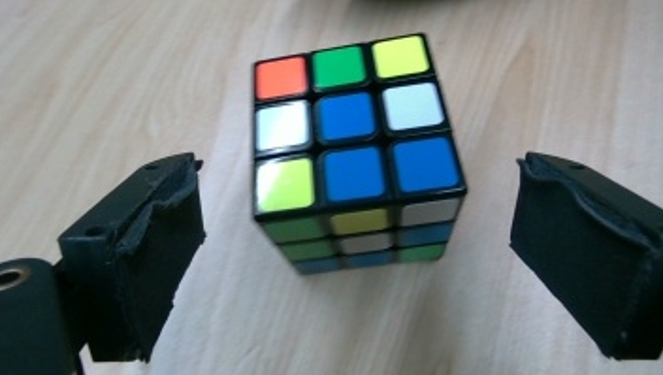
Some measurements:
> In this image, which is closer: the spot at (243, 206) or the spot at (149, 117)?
the spot at (243, 206)
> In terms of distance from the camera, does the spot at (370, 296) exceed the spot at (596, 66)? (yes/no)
no
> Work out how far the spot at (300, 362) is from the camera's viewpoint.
approximately 14.1 centimeters
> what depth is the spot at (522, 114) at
approximately 17.3 centimeters
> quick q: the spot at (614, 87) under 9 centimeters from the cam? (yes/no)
no
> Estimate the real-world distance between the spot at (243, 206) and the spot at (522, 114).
approximately 12.4 centimeters
